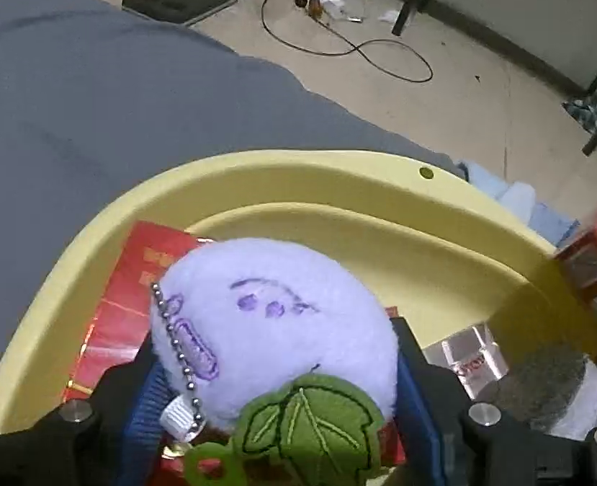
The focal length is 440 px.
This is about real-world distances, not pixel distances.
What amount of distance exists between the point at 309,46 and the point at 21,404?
4.069 ft

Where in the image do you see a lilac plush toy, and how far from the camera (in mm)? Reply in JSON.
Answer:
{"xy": [276, 332], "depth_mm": 97}

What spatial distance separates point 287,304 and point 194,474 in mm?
45

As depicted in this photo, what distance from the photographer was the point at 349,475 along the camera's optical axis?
87 millimetres

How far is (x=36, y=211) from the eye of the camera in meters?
0.17

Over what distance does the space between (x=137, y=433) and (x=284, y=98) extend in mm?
225

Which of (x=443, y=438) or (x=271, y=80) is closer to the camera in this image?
(x=443, y=438)

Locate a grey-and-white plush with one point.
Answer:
[557, 390]

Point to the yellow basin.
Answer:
(304, 181)

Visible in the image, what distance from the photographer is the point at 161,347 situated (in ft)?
0.33

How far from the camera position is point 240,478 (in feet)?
0.30

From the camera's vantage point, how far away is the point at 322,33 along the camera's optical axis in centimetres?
124.6

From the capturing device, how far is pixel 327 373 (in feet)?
0.31

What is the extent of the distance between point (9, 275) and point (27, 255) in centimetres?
1.2

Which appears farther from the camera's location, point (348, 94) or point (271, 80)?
point (348, 94)

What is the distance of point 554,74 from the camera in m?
1.57

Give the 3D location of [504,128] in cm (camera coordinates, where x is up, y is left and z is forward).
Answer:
(34.1, -63.7, 124.4)

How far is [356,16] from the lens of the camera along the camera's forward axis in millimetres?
1381

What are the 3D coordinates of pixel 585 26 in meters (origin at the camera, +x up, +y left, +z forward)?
(0.842, -1.176, 1.373)
